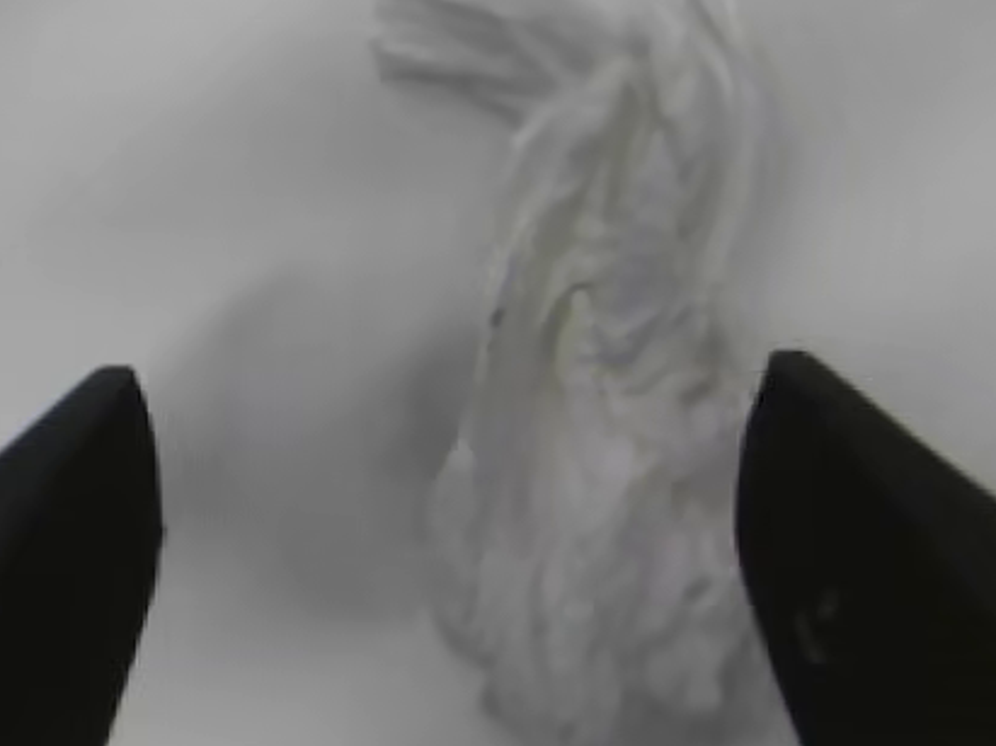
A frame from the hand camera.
Relative to the gripper, the wad seen at x=592, y=379 is on the right.
Looking down the gripper's axis, the fingertips are behind the wad seen at x=592, y=379 by 2.5 cm.
